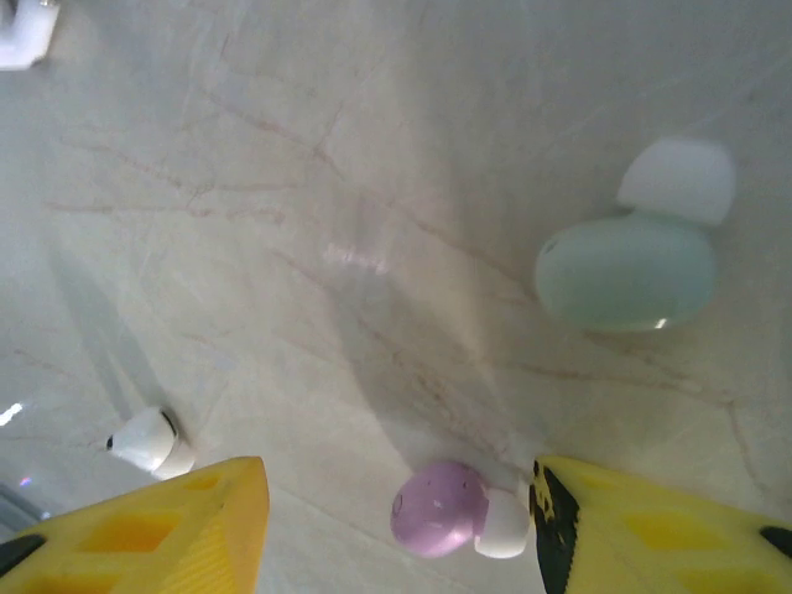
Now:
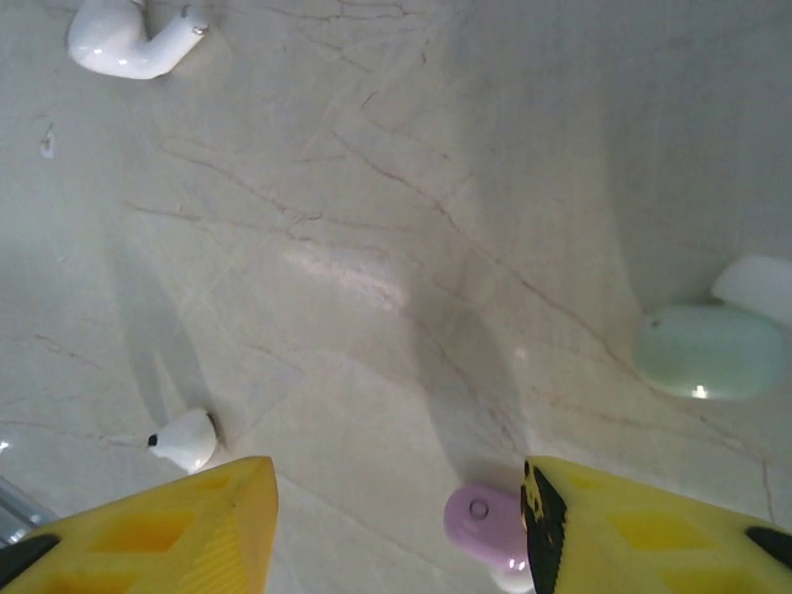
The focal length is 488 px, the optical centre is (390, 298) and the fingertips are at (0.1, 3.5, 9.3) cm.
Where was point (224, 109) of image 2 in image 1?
[103, 86]
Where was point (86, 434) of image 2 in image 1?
[76, 443]
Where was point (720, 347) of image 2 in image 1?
[629, 262]
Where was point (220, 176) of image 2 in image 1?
[118, 159]
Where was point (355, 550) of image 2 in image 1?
[326, 541]
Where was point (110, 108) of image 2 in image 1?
[10, 108]
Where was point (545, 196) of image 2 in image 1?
[421, 115]
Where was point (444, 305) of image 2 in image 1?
[349, 263]
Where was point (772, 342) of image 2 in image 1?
[697, 250]
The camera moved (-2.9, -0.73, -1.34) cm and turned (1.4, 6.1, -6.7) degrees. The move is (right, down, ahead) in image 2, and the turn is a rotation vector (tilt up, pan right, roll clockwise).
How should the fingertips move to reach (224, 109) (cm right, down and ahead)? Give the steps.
In image 1: (103, 86)
Lens distortion: small
With the camera's turn undone = (103, 86) rotated by (-1.4, -6.1, 6.7) degrees = (61, 49)
Shift in x = 61 - 224 = -163 px
Pixels from centre = 61 - 390 = -329 px
Depth = (focal length * move right - pixels from centre * move ahead) / shift = (488 * (-2.9) - (-329) * (-1.34)) / (-163) = (-1415.2 - 440.86) / (-163) = -1856.06 / (-163) = 11.4 cm
Right of the camera = (x - centre x) * depth / focal length = (224 - 390) * 11.4 / 488 = -3.9 cm
Down from the camera = (y - centre y) * depth / focal length = (109 - 298) * 11.4 / 488 = -4.4 cm
Offset = (right, down, depth) - fingertips = (-3.9, -4.4, 11.4) - (0.1, 3.5, 9.3) = (-4.0, -7.9, 2.1) cm
Would closing now pinch that exact spot? no
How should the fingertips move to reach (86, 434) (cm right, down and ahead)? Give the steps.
In image 1: (76, 443)
Lens distortion: small
With the camera's turn undone = (76, 443) rotated by (-1.4, -6.1, 6.7) degrees = (-23, 424)
Shift in x = -23 - 86 = -109 px
Pixels from centre = -23 - 390 = -413 px
Depth = (focal length * move right - pixels from centre * move ahead) / shift = (488 * (-2.9) - (-413) * (-1.34)) / (-109) = (-1415.2 - 553.42) / (-109) = -1968.62 / (-109) = 18.1 cm
Right of the camera = (x - centre x) * depth / focal length = (86 - 390) * 18.1 / 488 = -11.3 cm
Down from the camera = (y - centre y) * depth / focal length = (434 - 298) * 18.1 / 488 = 5.0 cm
Offset = (right, down, depth) - fingertips = (-11.3, 5.0, 18.1) - (0.1, 3.5, 9.3) = (-11.4, 1.5, 8.8) cm
Would closing now pinch that exact spot? no
